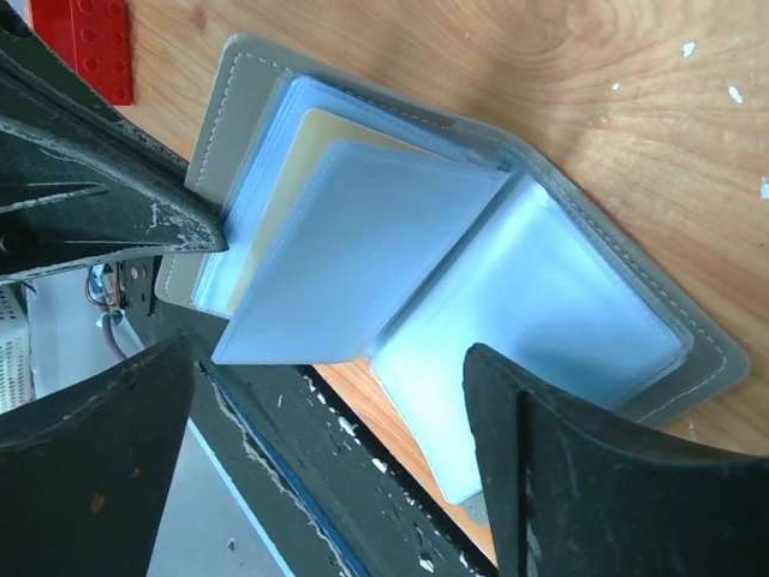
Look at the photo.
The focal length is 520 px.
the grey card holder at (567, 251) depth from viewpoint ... 5.2 in
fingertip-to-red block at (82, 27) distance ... 11.0 in
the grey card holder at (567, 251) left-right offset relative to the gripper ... right by 2.4 in
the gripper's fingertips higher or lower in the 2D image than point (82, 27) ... lower
